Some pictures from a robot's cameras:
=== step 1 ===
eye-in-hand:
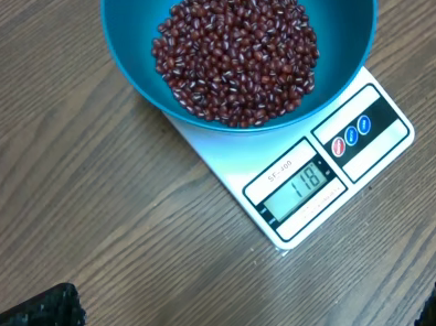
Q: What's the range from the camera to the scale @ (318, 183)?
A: about 279 millimetres
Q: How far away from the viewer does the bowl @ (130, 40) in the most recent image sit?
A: about 249 millimetres
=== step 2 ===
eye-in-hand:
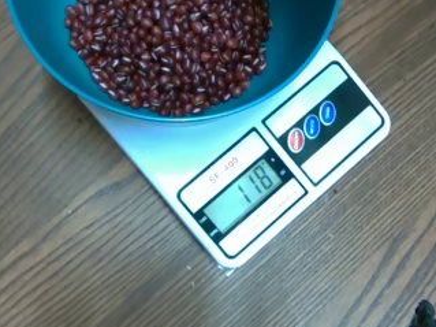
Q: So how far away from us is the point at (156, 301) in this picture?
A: about 284 millimetres
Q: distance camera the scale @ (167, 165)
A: about 281 millimetres
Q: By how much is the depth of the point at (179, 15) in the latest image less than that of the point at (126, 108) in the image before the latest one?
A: 57 millimetres
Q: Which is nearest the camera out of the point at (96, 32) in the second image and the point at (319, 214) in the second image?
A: the point at (96, 32) in the second image
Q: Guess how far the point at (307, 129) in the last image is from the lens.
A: about 296 millimetres
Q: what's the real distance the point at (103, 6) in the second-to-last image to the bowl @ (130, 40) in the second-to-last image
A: about 29 millimetres
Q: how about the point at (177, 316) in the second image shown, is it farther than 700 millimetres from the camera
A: no
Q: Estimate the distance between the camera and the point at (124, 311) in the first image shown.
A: about 286 millimetres
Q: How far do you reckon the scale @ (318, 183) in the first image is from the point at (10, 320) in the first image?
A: about 238 millimetres
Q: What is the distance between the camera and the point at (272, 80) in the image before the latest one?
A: about 257 millimetres
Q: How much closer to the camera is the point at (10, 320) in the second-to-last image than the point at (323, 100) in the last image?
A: 225 millimetres
